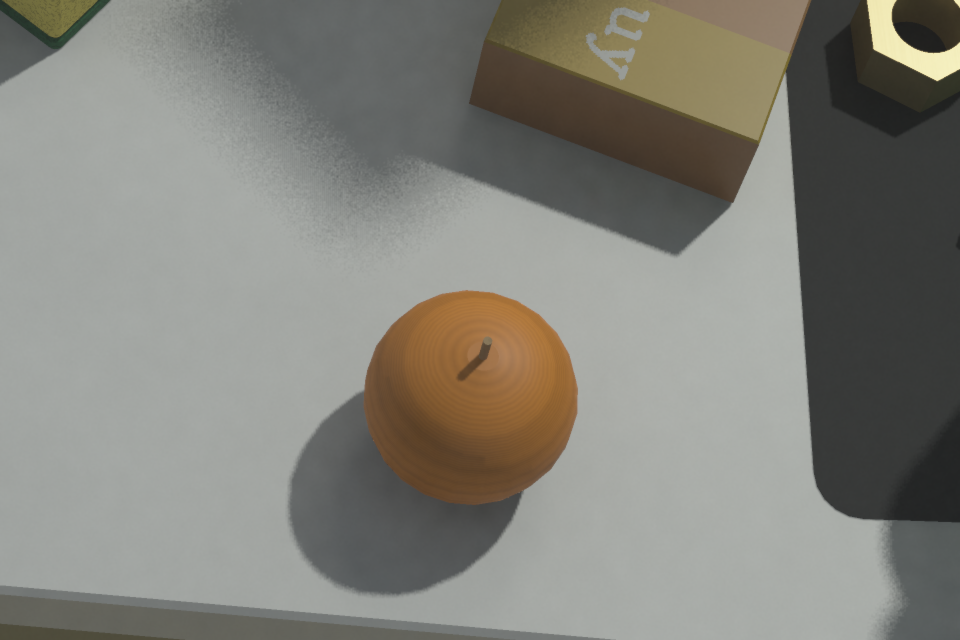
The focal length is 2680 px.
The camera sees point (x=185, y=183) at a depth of 81.8 cm.
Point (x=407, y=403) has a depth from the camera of 74.3 cm.
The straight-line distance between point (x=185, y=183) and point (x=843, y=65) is 21.6 cm.
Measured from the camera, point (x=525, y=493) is 78.8 cm away.
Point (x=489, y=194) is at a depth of 82.9 cm.
